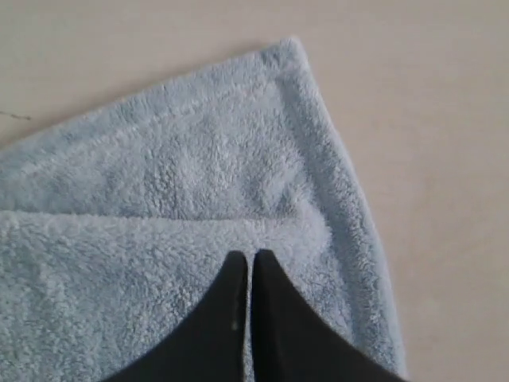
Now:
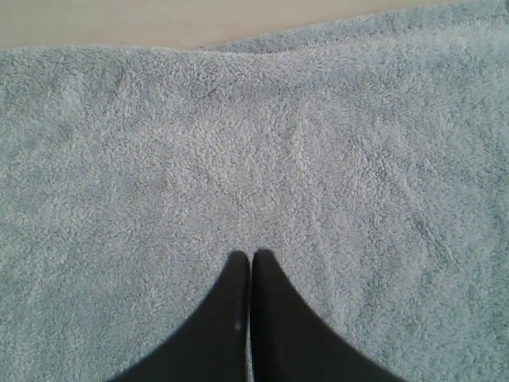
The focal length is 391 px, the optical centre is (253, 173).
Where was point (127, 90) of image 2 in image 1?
out of view
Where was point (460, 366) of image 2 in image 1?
out of view
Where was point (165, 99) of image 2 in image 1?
out of view
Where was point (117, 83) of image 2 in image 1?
out of view
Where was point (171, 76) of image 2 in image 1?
out of view
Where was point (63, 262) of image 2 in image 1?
out of view
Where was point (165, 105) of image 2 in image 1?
out of view
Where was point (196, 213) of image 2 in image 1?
out of view
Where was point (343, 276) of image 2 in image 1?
out of view
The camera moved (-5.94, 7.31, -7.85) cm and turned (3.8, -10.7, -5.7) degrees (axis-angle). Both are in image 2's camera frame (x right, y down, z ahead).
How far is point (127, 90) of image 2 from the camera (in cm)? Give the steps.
Same point in image 1: out of view, so can't triangulate
Estimated depth ≈ 33.2 cm
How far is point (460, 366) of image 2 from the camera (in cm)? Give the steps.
Same point in image 1: out of view, so can't triangulate
Estimated depth ≈ 23.9 cm
